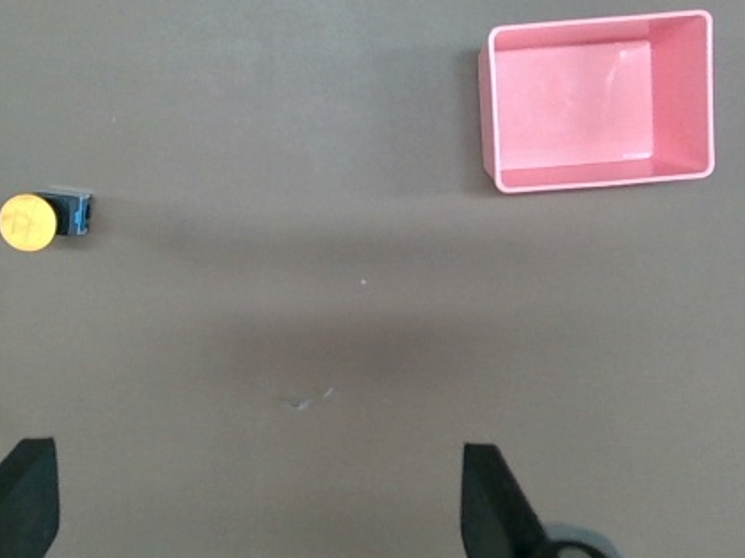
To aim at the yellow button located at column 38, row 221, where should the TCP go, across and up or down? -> 170 millimeters left; 18 millimeters up
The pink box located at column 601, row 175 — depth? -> Approx. 490 millimeters
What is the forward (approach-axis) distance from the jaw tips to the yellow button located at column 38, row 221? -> Approx. 302 millimeters
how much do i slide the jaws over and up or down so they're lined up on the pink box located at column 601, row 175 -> 221 millimeters right; 47 millimeters up
